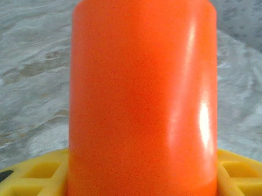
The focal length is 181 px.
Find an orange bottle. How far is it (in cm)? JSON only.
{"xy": [140, 91], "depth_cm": 5.1}
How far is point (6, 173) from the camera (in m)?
0.060
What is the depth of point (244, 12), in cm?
55.1
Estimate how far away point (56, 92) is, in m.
0.271
